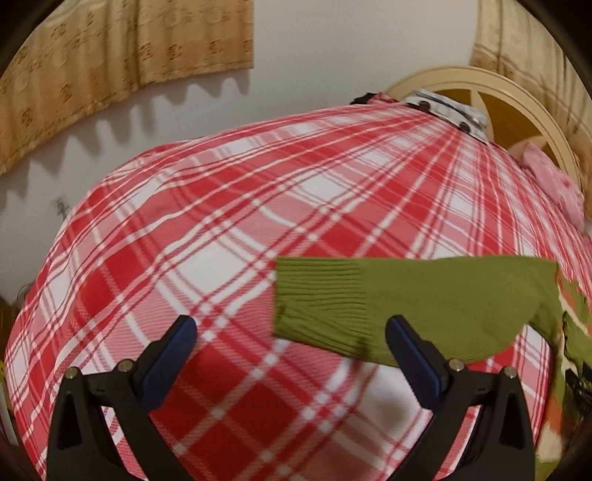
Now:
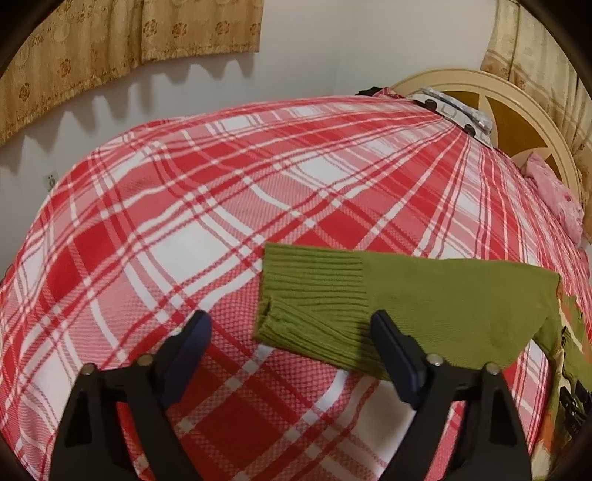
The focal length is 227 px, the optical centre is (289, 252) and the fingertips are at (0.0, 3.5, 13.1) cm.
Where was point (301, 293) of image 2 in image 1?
[310, 296]
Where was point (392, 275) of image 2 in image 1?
[387, 276]
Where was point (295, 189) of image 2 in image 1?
[298, 208]
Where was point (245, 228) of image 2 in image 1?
[259, 245]
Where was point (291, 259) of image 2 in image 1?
[300, 269]
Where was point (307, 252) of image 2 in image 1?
[313, 262]
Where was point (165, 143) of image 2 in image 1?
[178, 170]
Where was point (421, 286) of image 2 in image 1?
[414, 285]
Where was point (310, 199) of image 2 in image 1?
[312, 216]
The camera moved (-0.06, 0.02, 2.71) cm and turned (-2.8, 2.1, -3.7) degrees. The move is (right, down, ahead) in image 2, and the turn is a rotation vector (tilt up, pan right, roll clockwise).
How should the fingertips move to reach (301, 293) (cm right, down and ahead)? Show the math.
Same point in image 1: (310, 296)
Lens distortion: small
Corrected for the turn = (310, 296) rotated by (2.8, -2.1, 3.7) degrees = (299, 285)
Disparity in y = 285 - 293 = -8 px, too small to triangulate
Depth by eye ≈ 12.6 cm
Right of the camera = (x - centre x) × depth / focal length = (301 - 289) × 12.6 / 227 = 0.7 cm
Down from the camera = (y - centre y) × depth / focal length = (293 - 252) × 12.6 / 227 = 2.3 cm
Offset = (right, down, depth) - fingertips = (0.7, 2.3, 12.6) - (0.0, 3.5, 13.1) = (0.7, -1.2, -0.5) cm
Would closing now pinch that exact spot? maybe
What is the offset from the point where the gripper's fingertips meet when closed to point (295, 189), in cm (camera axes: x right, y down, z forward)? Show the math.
Same point in image 1: (298, 208)
Lens distortion: small
Corrected for the turn = (298, 208) rotated by (2.8, -2.1, 3.7) degrees = (293, 197)
Disparity in y = 197 - 189 = 8 px, too small to triangulate
Depth by eye ≈ 18.6 cm
Right of the camera = (x - centre x) × depth / focal length = (295 - 289) × 18.6 / 227 = 0.5 cm
Down from the camera = (y - centre y) × depth / focal length = (189 - 252) × 18.6 / 227 = -5.2 cm
Offset = (right, down, depth) - fingertips = (0.5, -5.2, 18.6) - (0.0, 3.5, 13.1) = (0.5, -8.7, 5.5) cm
Would closing now pinch that exact spot? no
